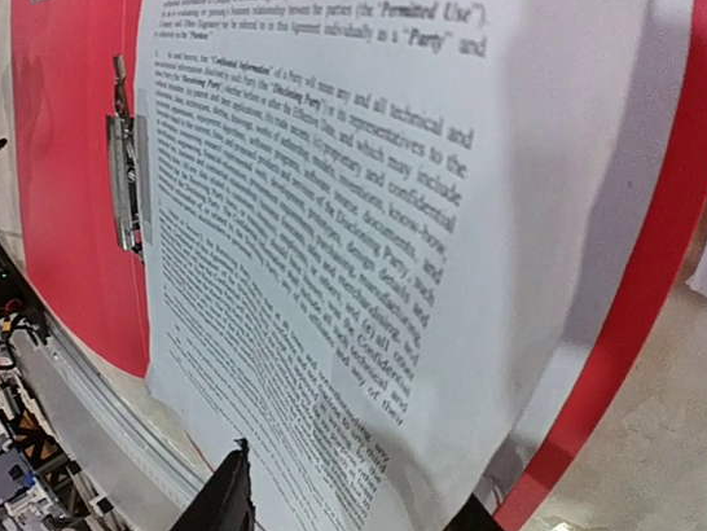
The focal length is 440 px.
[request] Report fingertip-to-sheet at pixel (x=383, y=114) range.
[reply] ~83 millimetres.
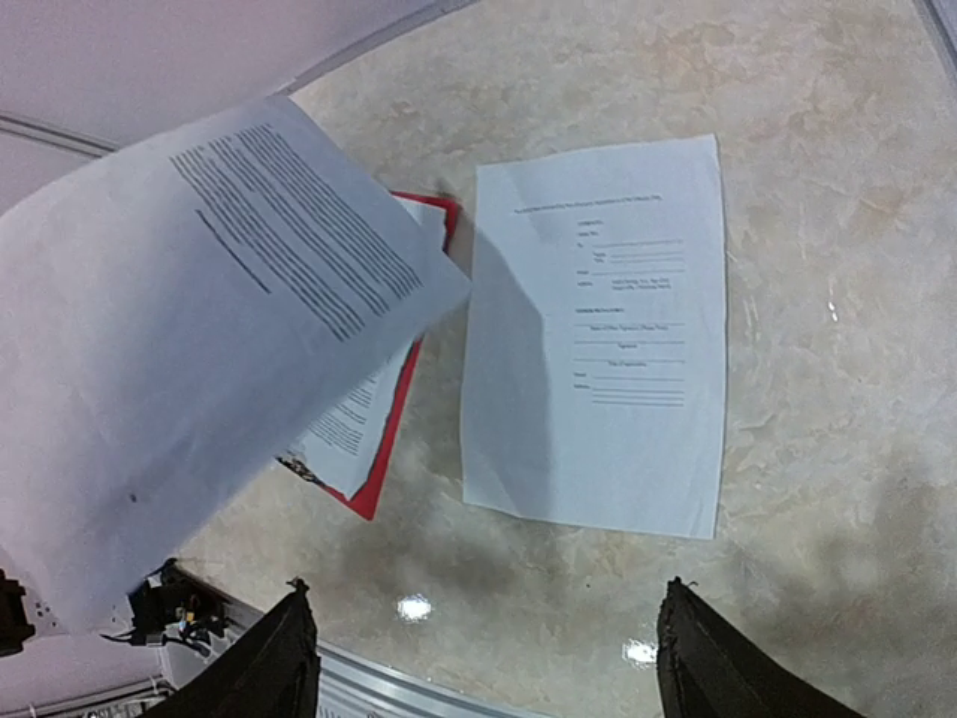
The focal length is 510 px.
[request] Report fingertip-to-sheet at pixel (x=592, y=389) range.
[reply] ~293 millimetres.
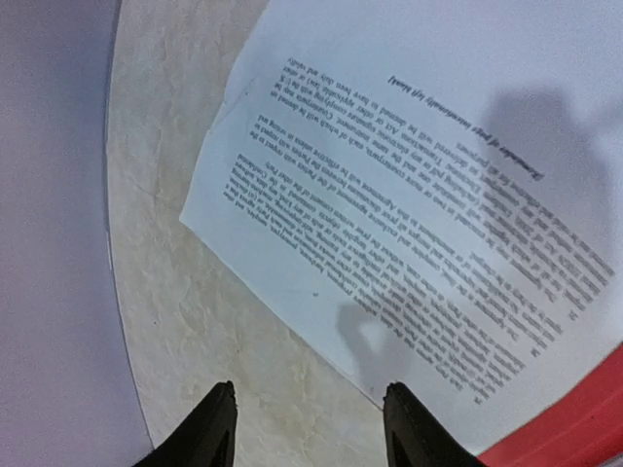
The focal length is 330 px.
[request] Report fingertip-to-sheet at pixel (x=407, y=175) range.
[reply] ~93 millimetres.
